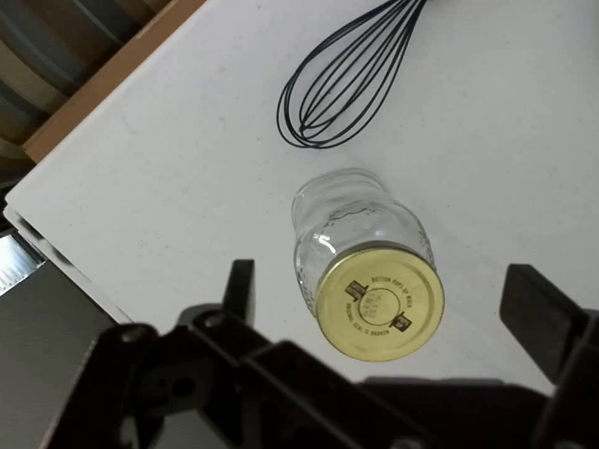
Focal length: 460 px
(1) Locate a gold lid with one point.
Solution: <379, 304>
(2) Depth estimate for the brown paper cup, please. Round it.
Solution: I can't see the brown paper cup here.
(3) Give me the range from the camera to point <494, 247>. Round it.
Solution: Roughly 41 centimeters.
